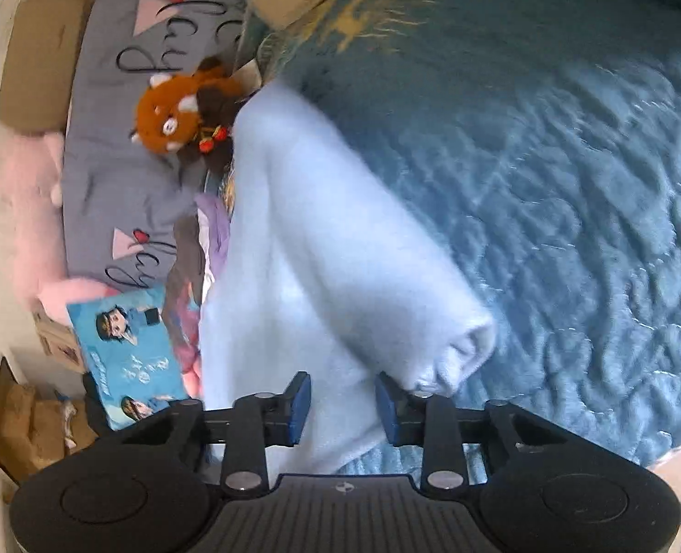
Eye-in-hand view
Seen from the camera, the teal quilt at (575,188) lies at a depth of 10.2cm.
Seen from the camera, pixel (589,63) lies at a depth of 9.1cm.
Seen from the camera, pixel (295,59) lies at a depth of 38.8cm.
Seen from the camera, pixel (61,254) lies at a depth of 79.0cm.
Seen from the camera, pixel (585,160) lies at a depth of 9.8cm.
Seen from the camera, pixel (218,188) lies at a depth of 70.3cm.
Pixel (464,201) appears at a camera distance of 14.6cm.
